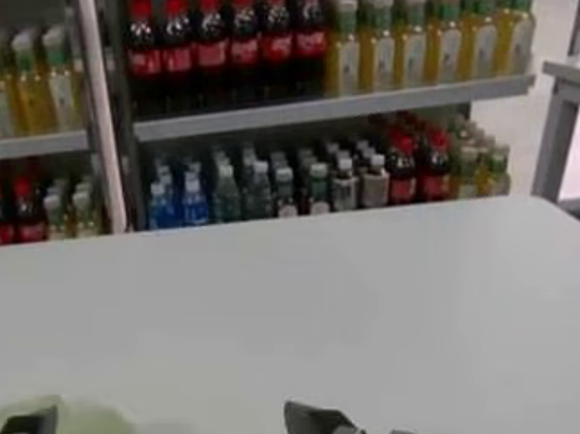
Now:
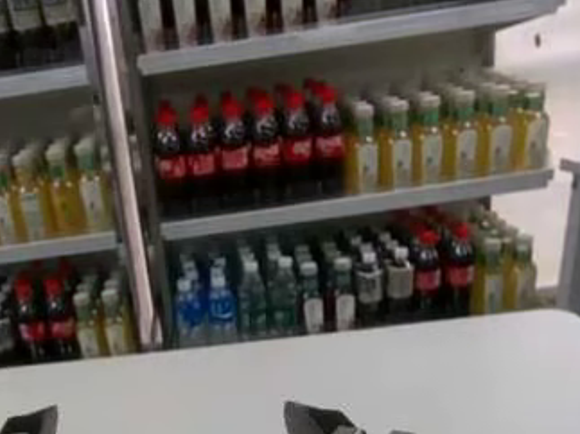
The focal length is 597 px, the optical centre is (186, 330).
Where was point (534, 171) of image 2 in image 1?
[516, 76]
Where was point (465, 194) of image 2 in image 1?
[446, 99]
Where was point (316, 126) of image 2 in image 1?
[297, 21]
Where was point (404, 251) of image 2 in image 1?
[381, 159]
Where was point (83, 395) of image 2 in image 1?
[53, 276]
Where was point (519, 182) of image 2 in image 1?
[501, 87]
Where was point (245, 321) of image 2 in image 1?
hidden
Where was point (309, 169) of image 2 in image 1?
[289, 68]
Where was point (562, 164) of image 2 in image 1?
[545, 67]
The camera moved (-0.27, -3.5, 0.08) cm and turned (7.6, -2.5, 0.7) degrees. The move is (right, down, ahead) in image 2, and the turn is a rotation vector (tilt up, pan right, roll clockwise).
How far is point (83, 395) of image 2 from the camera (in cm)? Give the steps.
Match in image 1: (53, 276)
Lens distortion: small
Without the rotation = (53, 276) rotated by (-7.6, 2.5, -0.7) degrees = (80, 357)
Disparity in y = 357 - 395 = -38 px
Pixels from centre = 357 - 330 = 27 px
Depth = (focal length * move down - pixels from centre * move ahead) / disparity = (597 * (-3.5) - 27 * 0.08) / (-38) = (-2089.5 - 2.16) / (-38) = -2091.66 / (-38) = 55.0 cm
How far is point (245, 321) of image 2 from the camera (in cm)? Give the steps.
Match in image 1: hidden, so can't triangulate
Depth ~ 143.6 cm
